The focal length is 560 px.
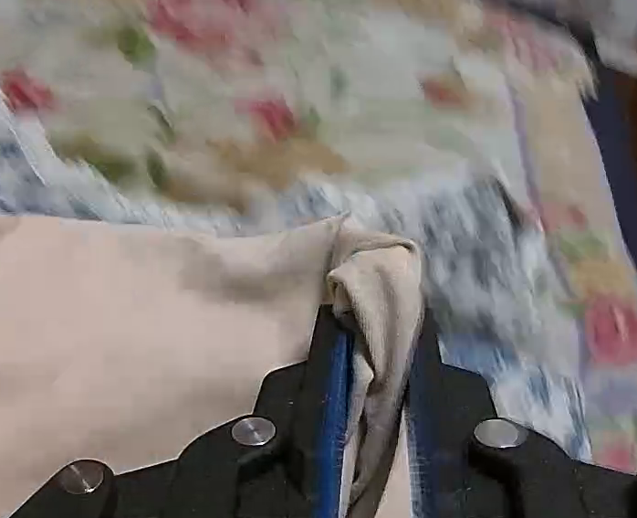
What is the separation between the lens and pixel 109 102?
69.9cm

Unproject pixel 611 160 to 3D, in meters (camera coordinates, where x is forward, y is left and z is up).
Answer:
(0.905, -0.523, 0.166)

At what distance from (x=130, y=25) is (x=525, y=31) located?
0.830m

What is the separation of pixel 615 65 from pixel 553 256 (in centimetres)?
129.6

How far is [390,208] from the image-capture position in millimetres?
666

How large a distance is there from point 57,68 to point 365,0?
2.081 feet

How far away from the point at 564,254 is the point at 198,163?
489 mm

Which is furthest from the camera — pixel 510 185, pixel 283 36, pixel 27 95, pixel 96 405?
pixel 283 36

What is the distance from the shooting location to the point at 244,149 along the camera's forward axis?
701 millimetres

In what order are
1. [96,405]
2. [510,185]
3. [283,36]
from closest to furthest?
1. [96,405]
2. [510,185]
3. [283,36]

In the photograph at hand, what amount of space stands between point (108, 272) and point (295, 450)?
0.126 metres

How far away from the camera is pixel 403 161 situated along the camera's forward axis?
75.3 centimetres

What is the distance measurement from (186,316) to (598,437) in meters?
0.538

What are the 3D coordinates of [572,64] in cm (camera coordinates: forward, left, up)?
(108.3, -54.8, 41.3)

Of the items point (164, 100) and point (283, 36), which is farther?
point (283, 36)

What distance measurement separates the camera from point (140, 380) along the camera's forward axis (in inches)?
6.32

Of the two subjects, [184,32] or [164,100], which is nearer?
[164,100]

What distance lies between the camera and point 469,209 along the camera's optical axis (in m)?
0.675

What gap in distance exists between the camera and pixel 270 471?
7.6 centimetres

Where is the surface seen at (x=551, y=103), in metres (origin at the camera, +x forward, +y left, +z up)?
(0.965, -0.435, 0.284)

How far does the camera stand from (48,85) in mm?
691

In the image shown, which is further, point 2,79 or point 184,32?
point 184,32

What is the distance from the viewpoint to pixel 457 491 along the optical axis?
0.070 meters
